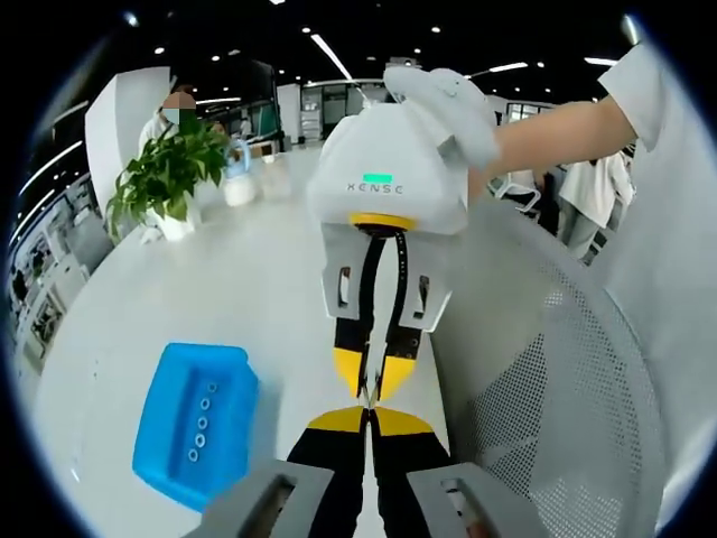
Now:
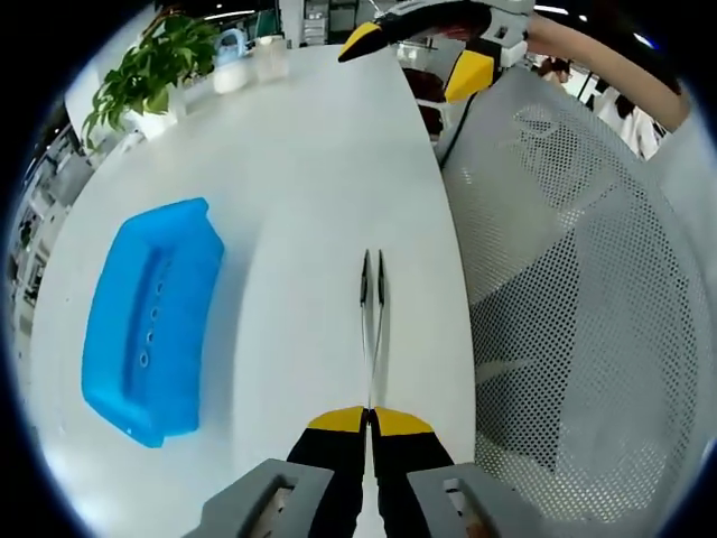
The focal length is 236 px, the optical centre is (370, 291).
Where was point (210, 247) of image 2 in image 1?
[249, 382]
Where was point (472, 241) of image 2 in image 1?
[449, 366]
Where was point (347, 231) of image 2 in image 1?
hidden
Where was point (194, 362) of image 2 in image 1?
[243, 463]
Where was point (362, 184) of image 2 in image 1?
hidden
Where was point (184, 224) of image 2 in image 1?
[225, 361]
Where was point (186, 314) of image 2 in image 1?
[238, 431]
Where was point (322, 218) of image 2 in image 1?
[333, 360]
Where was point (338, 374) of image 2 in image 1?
hidden
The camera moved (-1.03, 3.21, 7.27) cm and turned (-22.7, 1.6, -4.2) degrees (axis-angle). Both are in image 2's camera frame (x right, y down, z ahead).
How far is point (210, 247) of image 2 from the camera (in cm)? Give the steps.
In image 1: (249, 382)
Lens distortion: too large to triangulate
Depth ≈ 14.9 cm
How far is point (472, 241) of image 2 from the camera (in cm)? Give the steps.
In image 1: (449, 366)
Lens distortion: too large to triangulate
Depth ≈ 19.3 cm
